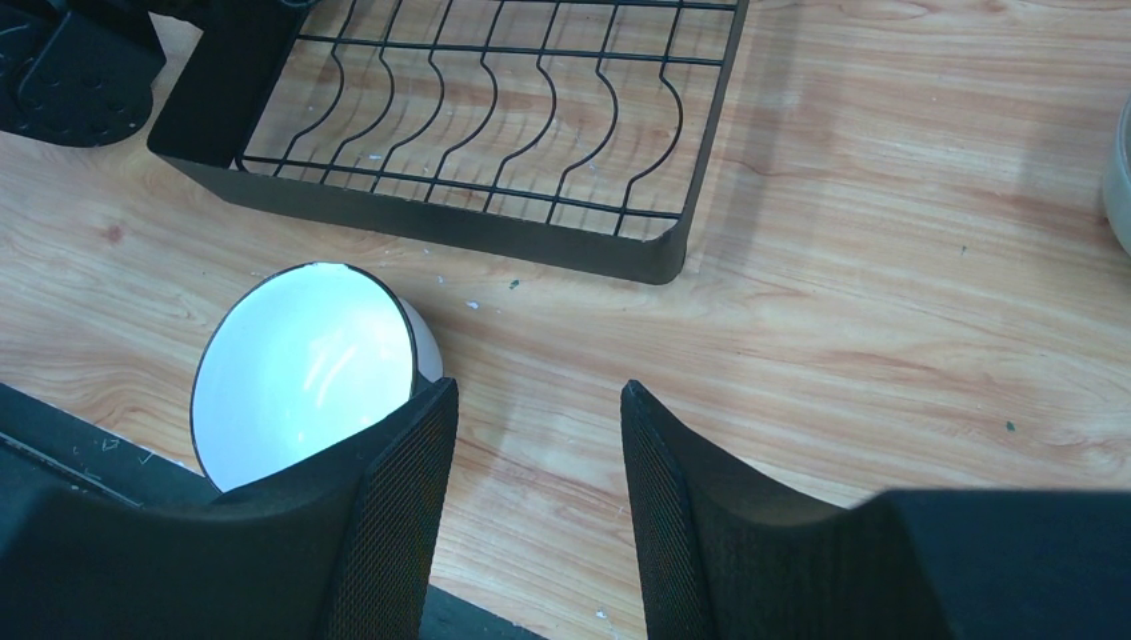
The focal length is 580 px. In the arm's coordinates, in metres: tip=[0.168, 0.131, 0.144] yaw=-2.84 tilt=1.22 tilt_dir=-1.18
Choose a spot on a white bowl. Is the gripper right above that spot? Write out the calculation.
White bowl: pixel (319, 350)
Where the gripper would land: (614, 450)
Error right in the picture ≈ -0.149 m
Error up in the picture ≈ 0.050 m
Picture right, in the arm's axes = (cos(yaw), sin(yaw)) = (cos(-2.84), sin(-2.84)) = (-0.955, -0.297)
Picture up, in the arm's axes = (-sin(yaw), cos(yaw)) = (0.297, -0.955)
Move = error right · picture right + error up · picture up = -0.149 · (-0.955, -0.297) + 0.050 · (0.297, -0.955) = (0.157, -0.003) m
New position = tip + move = (0.168, 0.131) + (0.157, -0.003) = (0.325, 0.128) m
Distance to move = √(0.157² + (-0.003)²) = 0.157 m
Lined up (within 0.02 m)? 0.157 ≥ 0.02, so no
